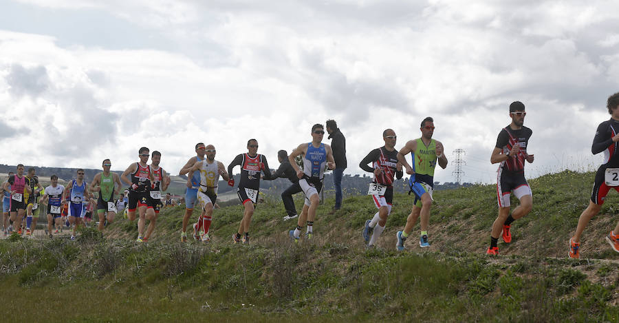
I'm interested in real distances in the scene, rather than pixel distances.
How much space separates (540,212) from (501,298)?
6549mm

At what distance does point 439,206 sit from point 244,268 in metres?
7.40

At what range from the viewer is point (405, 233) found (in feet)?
33.2

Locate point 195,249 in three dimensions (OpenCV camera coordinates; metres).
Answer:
(-2.33, 1.80, 11.27)

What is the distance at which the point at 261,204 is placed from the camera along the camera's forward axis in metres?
23.5

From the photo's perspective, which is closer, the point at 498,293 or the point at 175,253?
the point at 498,293

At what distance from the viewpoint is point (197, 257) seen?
1098 centimetres

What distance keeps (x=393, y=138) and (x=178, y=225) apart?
43.9 feet

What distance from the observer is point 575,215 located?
1169cm

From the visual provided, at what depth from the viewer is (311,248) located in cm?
1009

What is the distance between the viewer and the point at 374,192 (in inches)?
431

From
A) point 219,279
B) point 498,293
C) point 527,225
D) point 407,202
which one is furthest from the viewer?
point 407,202

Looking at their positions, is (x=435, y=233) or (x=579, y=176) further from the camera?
(x=579, y=176)

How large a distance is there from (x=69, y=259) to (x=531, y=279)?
11.5 metres

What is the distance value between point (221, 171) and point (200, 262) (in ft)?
10.4

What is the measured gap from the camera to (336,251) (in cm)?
969

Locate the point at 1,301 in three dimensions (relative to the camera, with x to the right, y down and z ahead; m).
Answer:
(-5.64, 2.57, 10.09)

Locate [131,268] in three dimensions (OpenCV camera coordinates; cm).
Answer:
(-381, 230, 1180)

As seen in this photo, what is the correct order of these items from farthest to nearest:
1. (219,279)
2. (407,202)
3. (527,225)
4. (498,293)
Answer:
(407,202), (527,225), (219,279), (498,293)

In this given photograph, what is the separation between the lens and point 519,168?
891 cm

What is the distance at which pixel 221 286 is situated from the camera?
9.81 m

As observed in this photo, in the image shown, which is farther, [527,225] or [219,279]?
[527,225]

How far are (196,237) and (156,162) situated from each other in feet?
7.53
